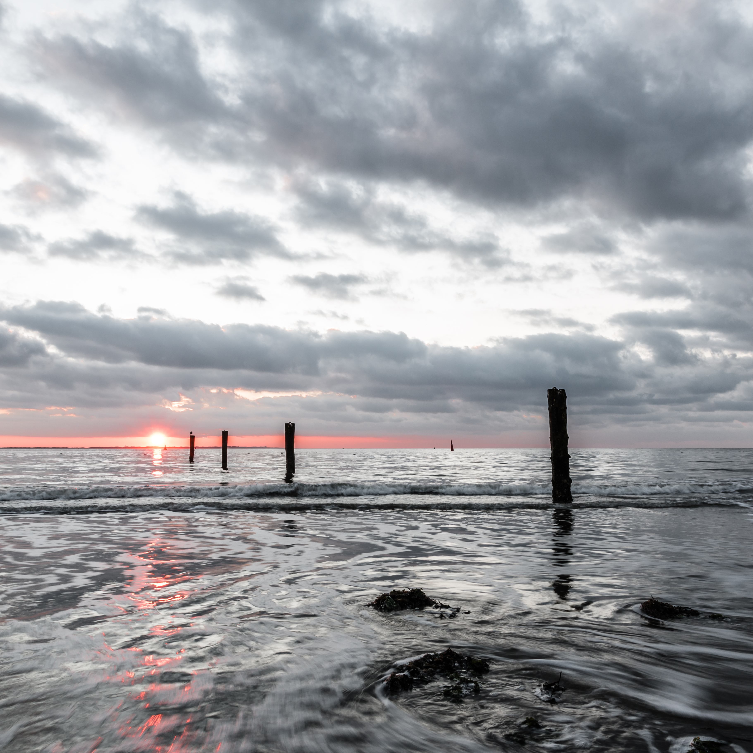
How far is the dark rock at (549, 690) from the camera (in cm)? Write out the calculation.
Edges: (533, 692), (561, 675)
Physical span ≈ 22.4 cm
Span in the image = √((561 − 533)² + (692 − 675)²) = 33 px
Focal length ≈ 490 px
Depth = focal length × physical span / span in the image = 490 × 22.4 / 33 = 332.6 cm
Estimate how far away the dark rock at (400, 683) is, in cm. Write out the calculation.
Edges: (384, 684), (413, 684)
Physical span ≈ 19.9 cm
Span in the image = 413 − 384 = 29 px
Depth = focal length × physical span / span in the image = 490 × 19.9 / 29 = 336.2 cm
